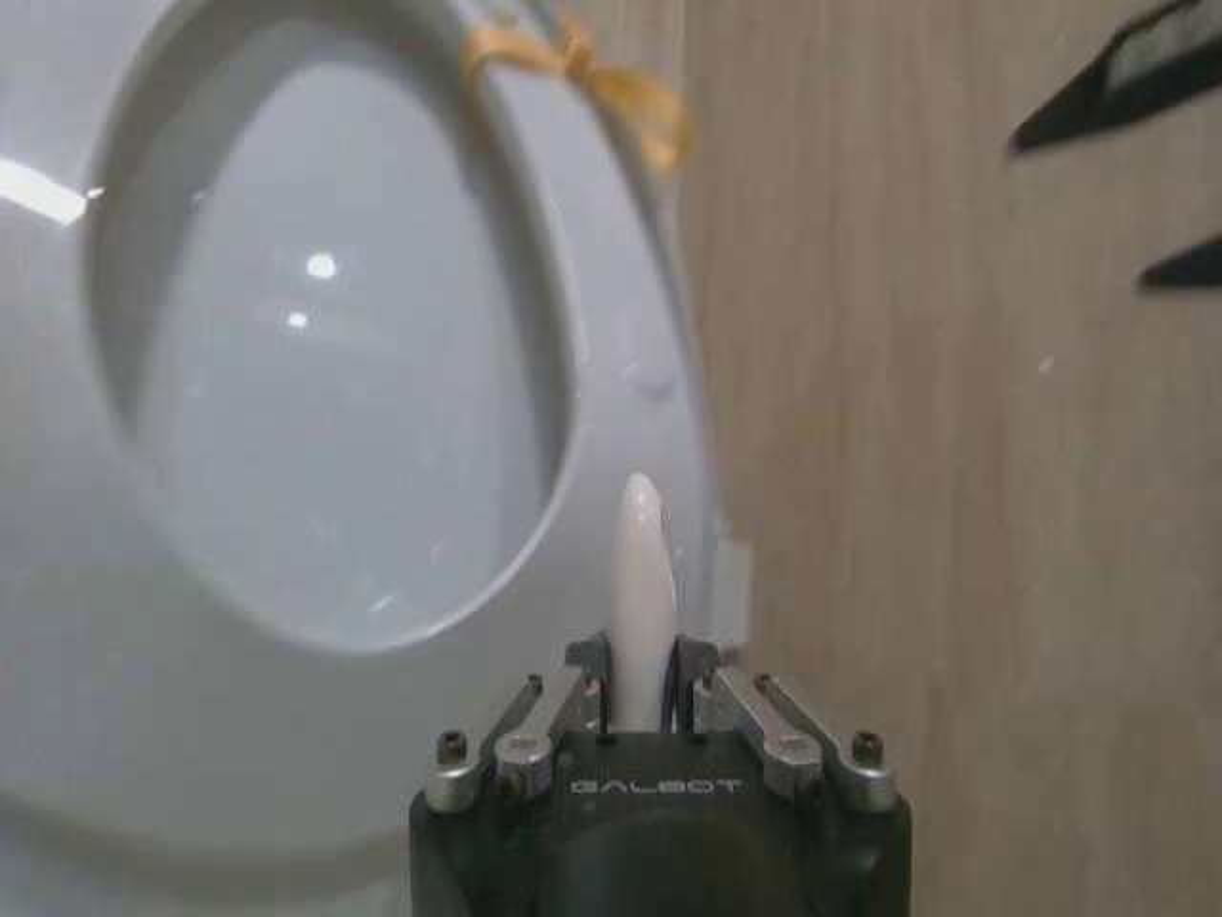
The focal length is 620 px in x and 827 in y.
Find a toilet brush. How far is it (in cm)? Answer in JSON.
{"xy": [640, 566], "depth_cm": 18.7}
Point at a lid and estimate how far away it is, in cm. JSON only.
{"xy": [325, 381], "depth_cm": 30.9}
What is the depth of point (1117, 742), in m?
0.447
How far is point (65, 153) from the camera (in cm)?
21.2
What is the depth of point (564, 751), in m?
0.133
